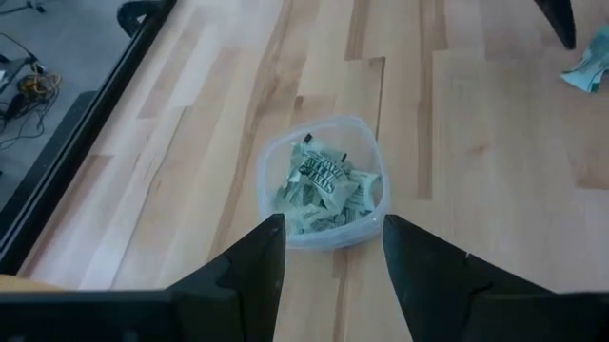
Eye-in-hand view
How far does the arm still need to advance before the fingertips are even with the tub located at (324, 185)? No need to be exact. 9cm.
